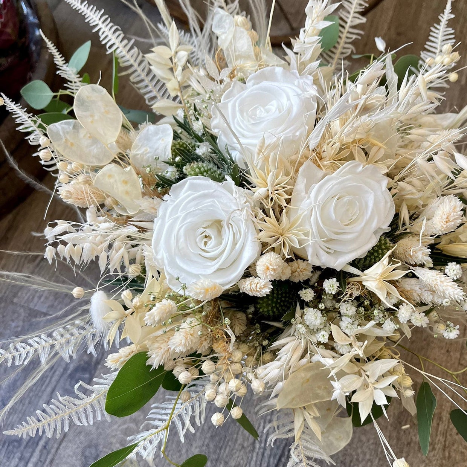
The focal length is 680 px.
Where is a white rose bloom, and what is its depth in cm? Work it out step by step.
Location: (340, 211)
Edges: (314, 264), (366, 167)
Apparent size = sqrt((366 - 314)^2 + (264 - 167)^2) = 110 px
Physical size: about 6.5 cm
Distance from the camera = focal length * physical size / apparent size = 680 * 6.5 / 110 = 40.2 cm
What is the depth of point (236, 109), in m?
0.422
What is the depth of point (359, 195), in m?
0.400
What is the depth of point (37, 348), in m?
0.463
